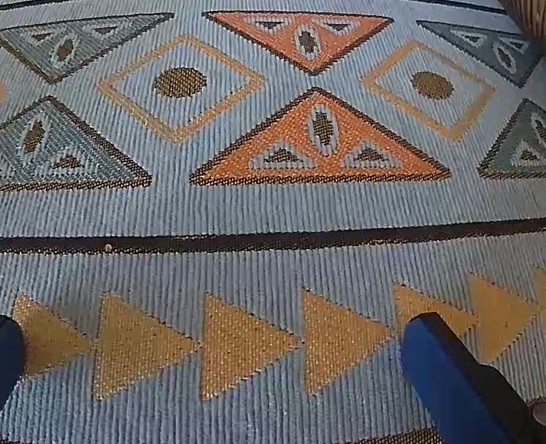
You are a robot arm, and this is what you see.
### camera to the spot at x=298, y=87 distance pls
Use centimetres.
That's 16.0 cm.

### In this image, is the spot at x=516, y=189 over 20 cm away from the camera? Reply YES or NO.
NO

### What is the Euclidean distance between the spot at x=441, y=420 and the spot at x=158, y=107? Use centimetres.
12.9 cm or so.

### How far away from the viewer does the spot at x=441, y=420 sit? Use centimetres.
Looks like 8.8 cm.

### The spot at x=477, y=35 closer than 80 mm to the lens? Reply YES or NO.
NO

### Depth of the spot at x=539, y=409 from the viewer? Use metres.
Approximately 0.068 m.

